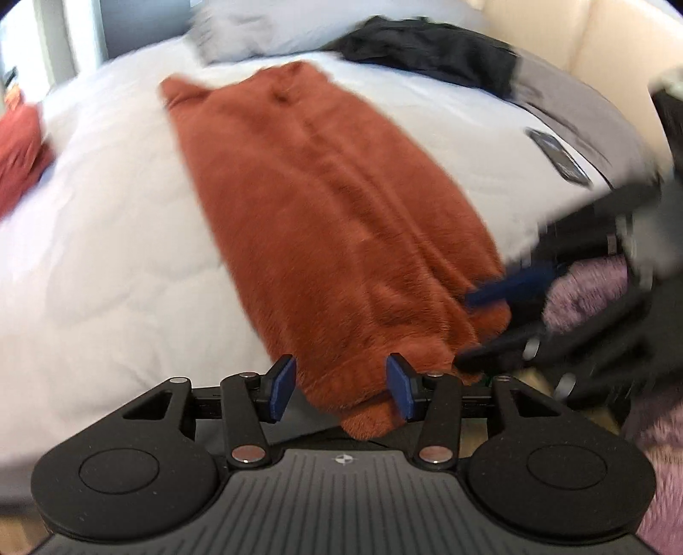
- How much distance separates the camera from the surface at column 202, row 393?
- Somewhere near 9.3 centimeters.
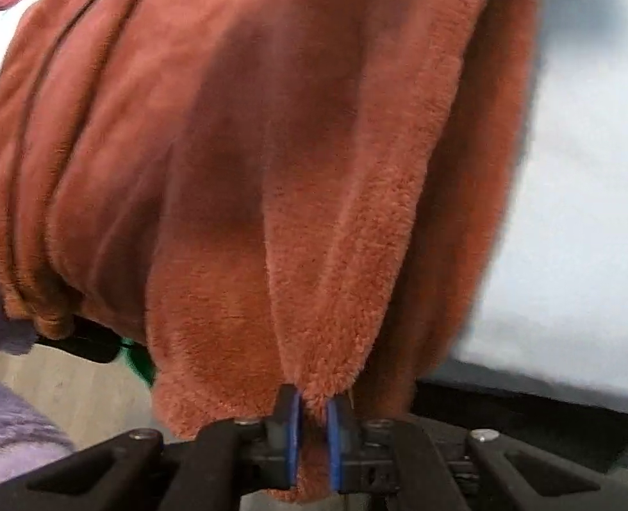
- How much distance separates the camera from the surface at column 11, row 202?
- Somewhere near 31.9 centimeters.
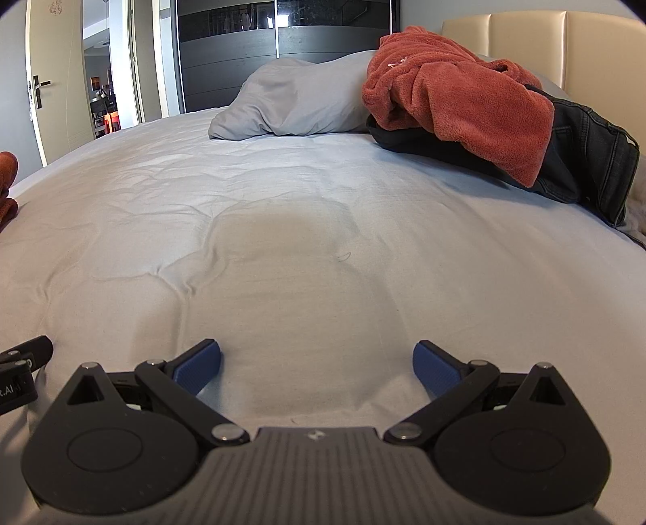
- How much distance separates the camera from the surface at column 458, row 391?
- Somewhere near 6.8 centimeters.
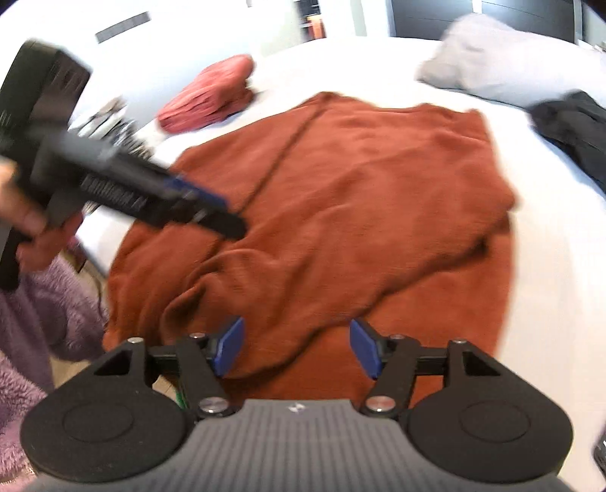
- How much distance separates the camera from the surface at column 218, row 109?
- Somewhere near 56.8 centimeters.
